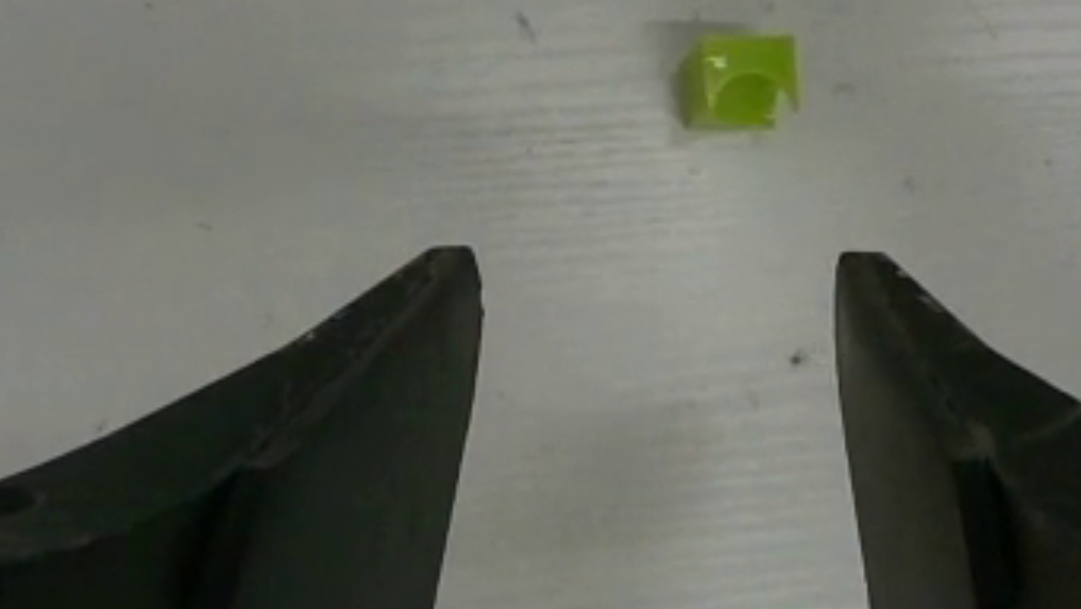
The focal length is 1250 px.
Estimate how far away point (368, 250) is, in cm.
20.0
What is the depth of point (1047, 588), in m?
0.064
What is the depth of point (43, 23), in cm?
19.6
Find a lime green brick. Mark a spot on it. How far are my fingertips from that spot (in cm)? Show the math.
Where the fingertips would meet: at (671, 278), depth ≈ 14.9 cm
Lime green brick: at (738, 74), depth ≈ 20.4 cm
Ahead = object depth - fingertip depth = 20.4 - 14.9 = 5.5 cm
Right of the fingertips ≈ 0.9 cm
Down from the fingertips ≈ -2.7 cm
Total distance = √(ahead² + right² + down²) = √(5.5² + 0.9² + (-2.7)²) = 6.2 cm
